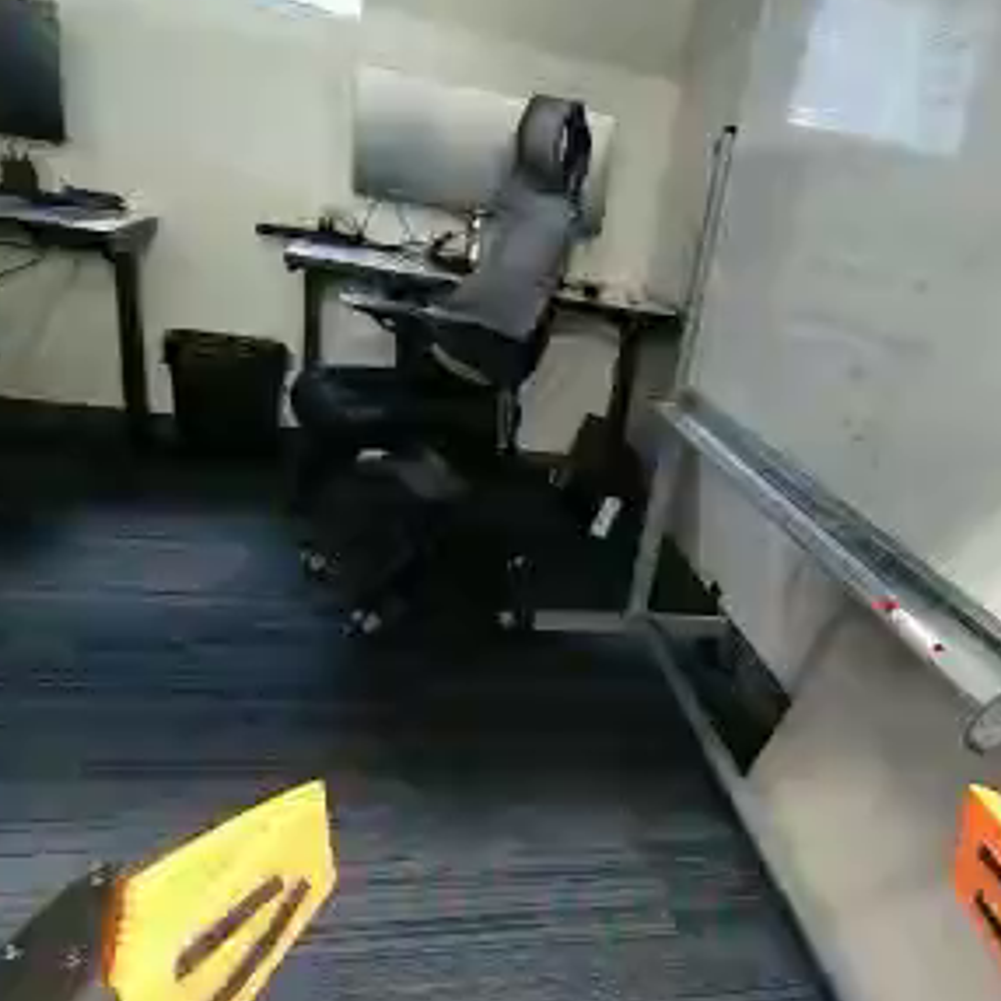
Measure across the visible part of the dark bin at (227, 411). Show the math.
True size: about 39.7 cm
Endpoints: (227, 337), (227, 456)
Apparent size = 456 - 337 = 119 px
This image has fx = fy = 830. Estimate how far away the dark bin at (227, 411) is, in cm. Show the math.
Depth = focal length * true size / apparent size = 830 * 39.7 / 119 = 276.9 cm
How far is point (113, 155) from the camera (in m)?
2.60
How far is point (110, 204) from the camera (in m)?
2.60
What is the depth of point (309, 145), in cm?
272.2
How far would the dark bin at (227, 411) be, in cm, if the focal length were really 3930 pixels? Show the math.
Depth = focal length * true size / apparent size = 3930 * 39.7 / 119 = 1311.1 cm
